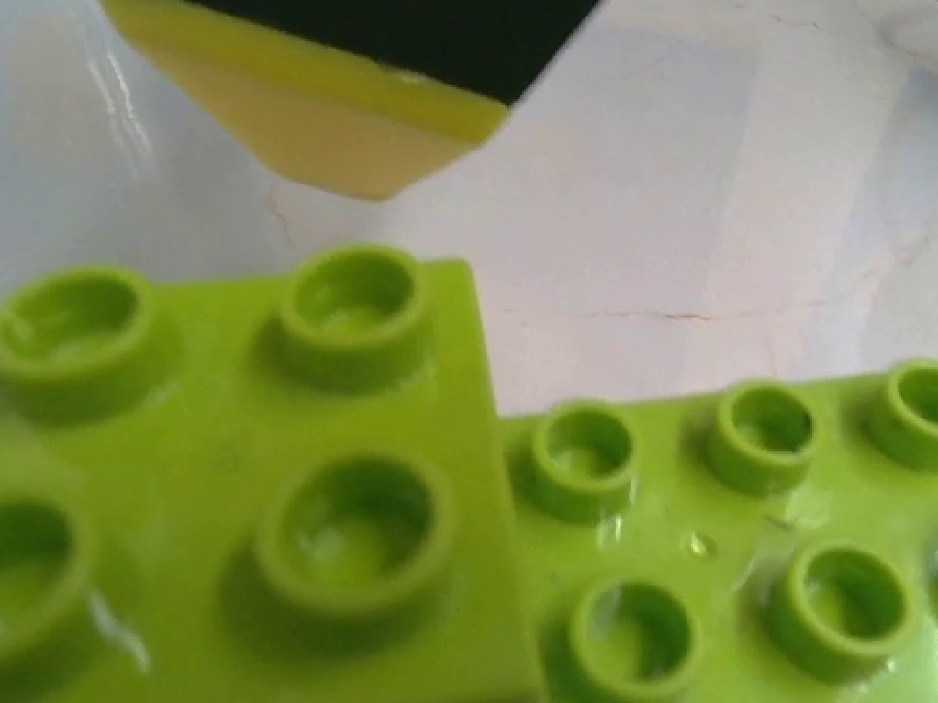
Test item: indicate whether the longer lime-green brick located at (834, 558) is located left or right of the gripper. Right, I think.
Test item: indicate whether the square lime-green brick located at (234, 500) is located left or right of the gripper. Left, I think.
